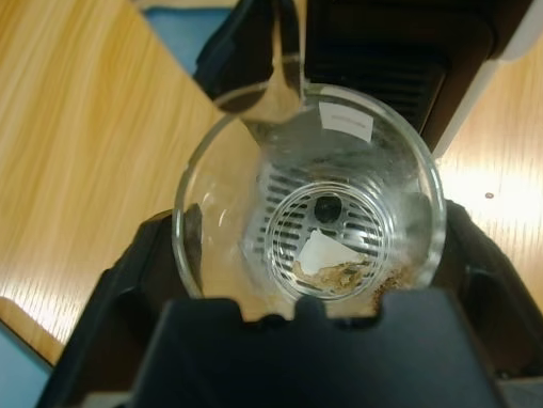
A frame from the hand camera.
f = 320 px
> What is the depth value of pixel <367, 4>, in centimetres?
6.9 centimetres
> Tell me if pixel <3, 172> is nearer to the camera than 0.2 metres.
No
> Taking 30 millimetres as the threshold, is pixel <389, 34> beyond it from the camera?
Yes
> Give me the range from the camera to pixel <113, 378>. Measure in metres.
0.074 metres
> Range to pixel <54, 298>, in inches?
8.9 inches
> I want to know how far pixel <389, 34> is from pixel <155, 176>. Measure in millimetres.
187 millimetres
